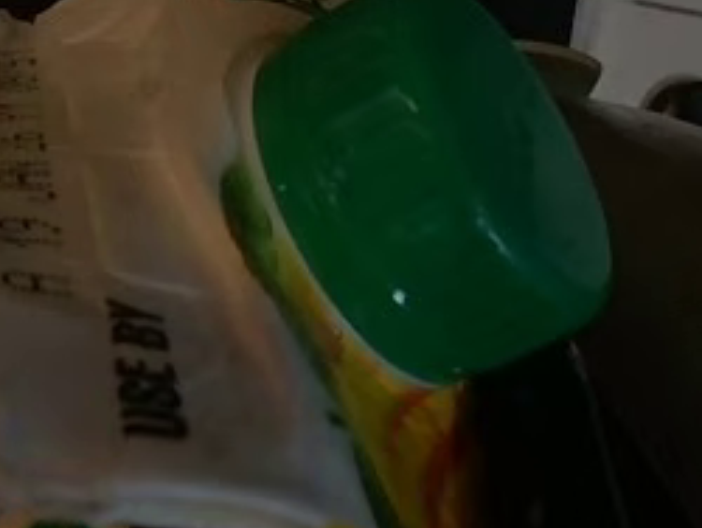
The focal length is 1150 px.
Measured in 3D, the distance from the green cap to the carton is two centimetres.
The green cap is roughly two centimetres across.
The distance from the camera to the carton is seven centimetres.
